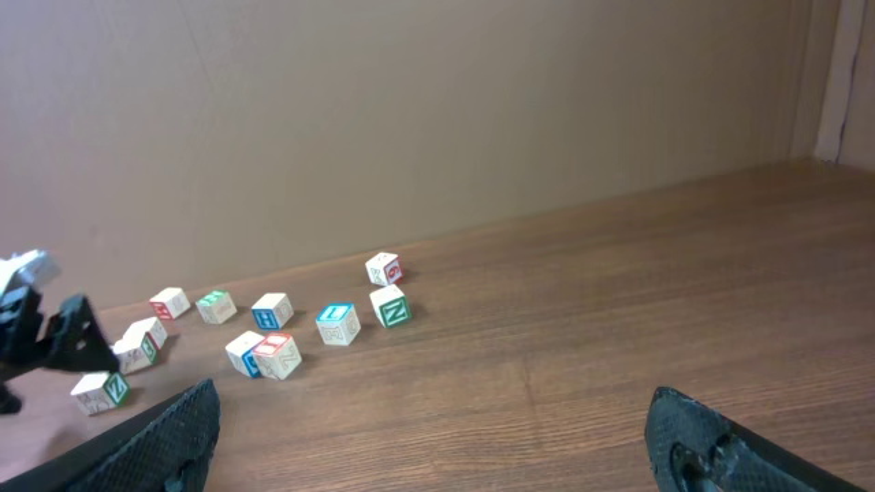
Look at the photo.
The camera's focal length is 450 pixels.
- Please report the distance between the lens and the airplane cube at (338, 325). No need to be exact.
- 0.44 metres
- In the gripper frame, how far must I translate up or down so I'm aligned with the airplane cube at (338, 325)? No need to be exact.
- down by 0.18 metres
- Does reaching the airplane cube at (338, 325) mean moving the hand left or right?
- left
